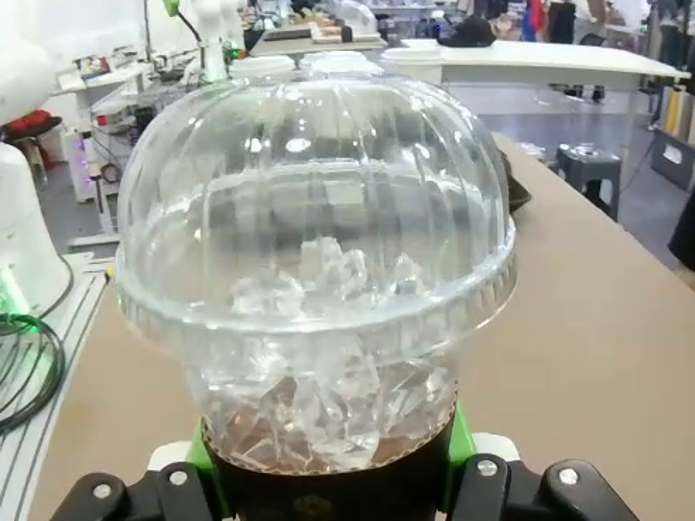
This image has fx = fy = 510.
Estimate the camera's range to pixel (x=133, y=52).
Approximately 220.7 centimetres.
depth from camera for pixel (x=540, y=189)
Approximately 66.5 centimetres.
please estimate depth for pixel (x=260, y=503)
Approximately 9.8 centimetres.
Pixel (x=31, y=487) further away than pixel (x=642, y=154)?
Nope.
